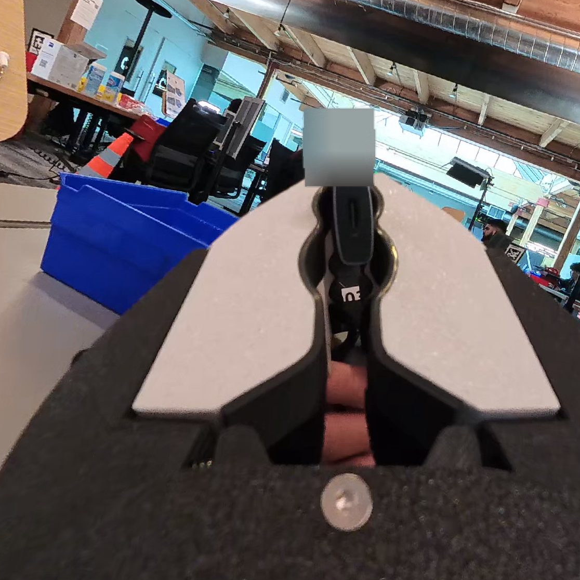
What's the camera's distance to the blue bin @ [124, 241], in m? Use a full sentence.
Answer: The z-distance from the camera to the blue bin @ [124, 241] is 0.425 metres.
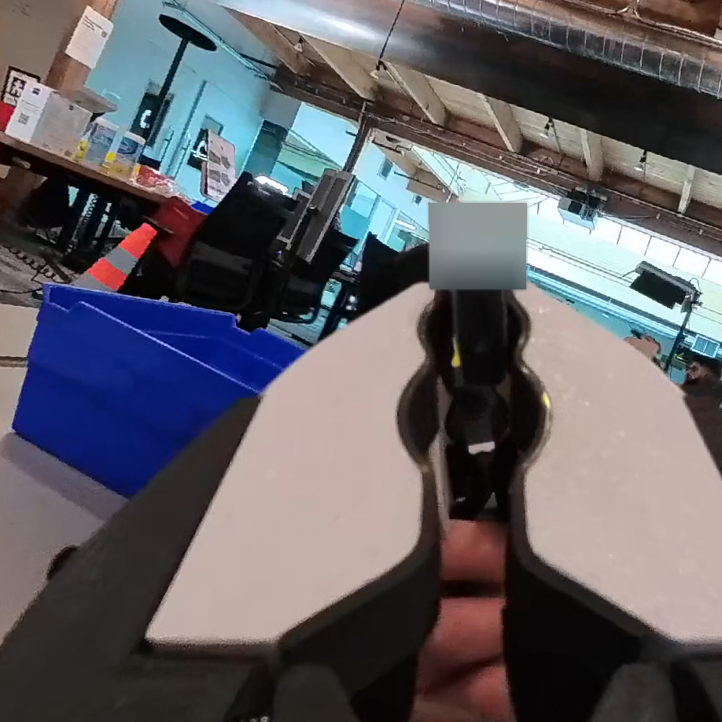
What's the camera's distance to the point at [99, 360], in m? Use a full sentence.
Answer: The z-distance from the camera to the point at [99, 360] is 0.442 metres.
